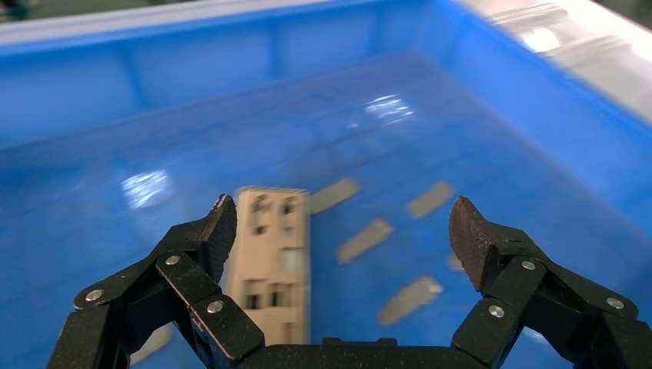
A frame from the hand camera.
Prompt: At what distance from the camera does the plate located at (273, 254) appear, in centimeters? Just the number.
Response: 19.4

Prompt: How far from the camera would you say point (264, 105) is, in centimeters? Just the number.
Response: 29.9

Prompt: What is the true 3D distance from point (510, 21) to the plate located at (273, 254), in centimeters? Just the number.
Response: 53.1

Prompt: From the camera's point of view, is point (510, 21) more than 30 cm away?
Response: Yep

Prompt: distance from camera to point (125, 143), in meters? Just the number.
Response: 0.255

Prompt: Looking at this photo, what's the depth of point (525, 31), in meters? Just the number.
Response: 0.493

